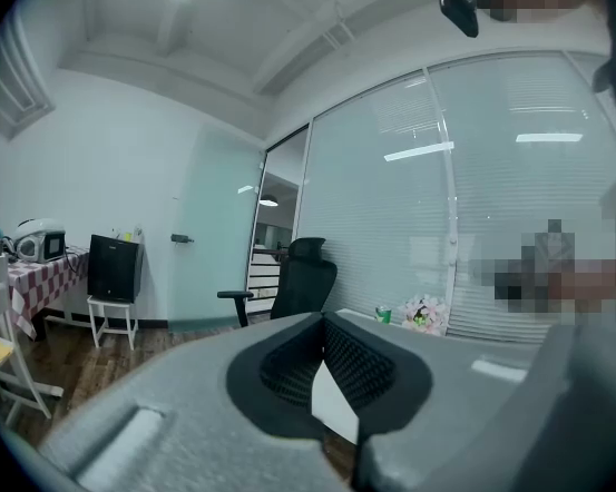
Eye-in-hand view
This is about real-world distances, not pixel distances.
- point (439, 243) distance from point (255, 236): 6.5 ft
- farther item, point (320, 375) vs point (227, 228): point (227, 228)
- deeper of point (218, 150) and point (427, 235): point (218, 150)
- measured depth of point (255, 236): 7.1 ft
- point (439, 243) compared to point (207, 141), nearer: point (439, 243)
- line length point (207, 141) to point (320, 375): 7.7 ft
